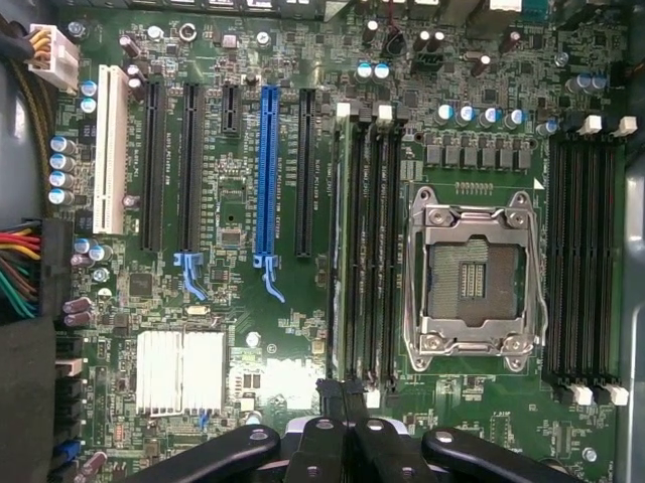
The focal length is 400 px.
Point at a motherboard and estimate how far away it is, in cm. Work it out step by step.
Position in the image: (368, 191)
Edges: (75, 240), (621, 241)
Size in pixels = sqrt((621 - 75)**2 + (241 - 240)**2) = 546 px
Actual size ~ 30.7 cm
Depth = focal length * actual size / size in pixels = 400 * 30.7 / 546 = 22.5 cm
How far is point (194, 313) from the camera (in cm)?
21.6
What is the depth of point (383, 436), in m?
0.094
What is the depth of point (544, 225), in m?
0.230
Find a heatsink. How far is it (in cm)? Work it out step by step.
Position in the image: (173, 359)
Edges: (137, 373), (223, 373)
Size in pixels = 223 - 137 = 86 px
Actual size ~ 4.5 cm
Depth = focal length * actual size / size in pixels = 400 * 4.5 / 86 = 20.9 cm
